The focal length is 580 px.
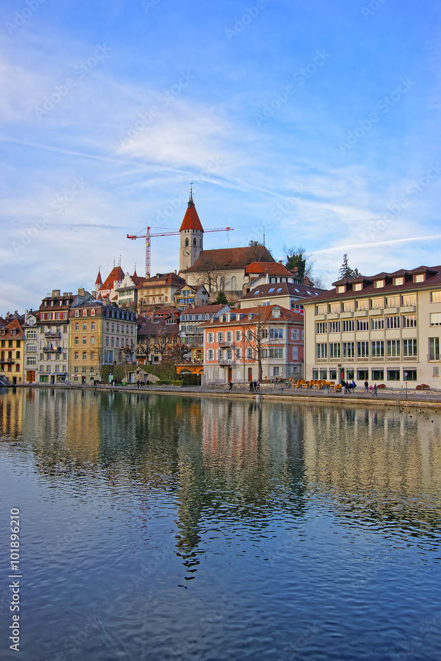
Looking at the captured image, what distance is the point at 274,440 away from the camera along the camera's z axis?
92.8ft

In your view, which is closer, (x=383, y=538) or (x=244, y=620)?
(x=244, y=620)

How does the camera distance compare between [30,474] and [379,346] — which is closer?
[30,474]

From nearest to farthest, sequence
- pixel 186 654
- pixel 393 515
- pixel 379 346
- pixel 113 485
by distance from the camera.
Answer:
pixel 186 654 → pixel 393 515 → pixel 113 485 → pixel 379 346

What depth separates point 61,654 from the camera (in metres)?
8.80

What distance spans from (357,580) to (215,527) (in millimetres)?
4017

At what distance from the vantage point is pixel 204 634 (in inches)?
366

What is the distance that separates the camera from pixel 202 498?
54.6 feet

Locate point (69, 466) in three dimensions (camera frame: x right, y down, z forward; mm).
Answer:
(-5652, 5072, 21484)

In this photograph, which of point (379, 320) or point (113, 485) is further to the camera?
point (379, 320)

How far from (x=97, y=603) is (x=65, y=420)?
98.7 feet

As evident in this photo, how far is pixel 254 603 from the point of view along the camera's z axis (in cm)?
1027

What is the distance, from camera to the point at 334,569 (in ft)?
38.4

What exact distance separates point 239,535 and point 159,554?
2.07 meters

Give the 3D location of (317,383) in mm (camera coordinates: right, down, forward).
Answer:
(11114, 6011, 65812)

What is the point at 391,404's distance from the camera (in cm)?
4762

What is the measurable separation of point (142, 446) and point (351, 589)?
16.9 m

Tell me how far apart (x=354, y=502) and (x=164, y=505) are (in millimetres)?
5372

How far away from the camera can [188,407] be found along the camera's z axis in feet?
169

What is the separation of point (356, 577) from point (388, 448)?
48.2ft

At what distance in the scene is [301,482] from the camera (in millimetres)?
18625

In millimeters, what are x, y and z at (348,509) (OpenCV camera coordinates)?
(3468, 4836, 15562)

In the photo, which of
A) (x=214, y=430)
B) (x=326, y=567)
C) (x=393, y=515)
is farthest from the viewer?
(x=214, y=430)
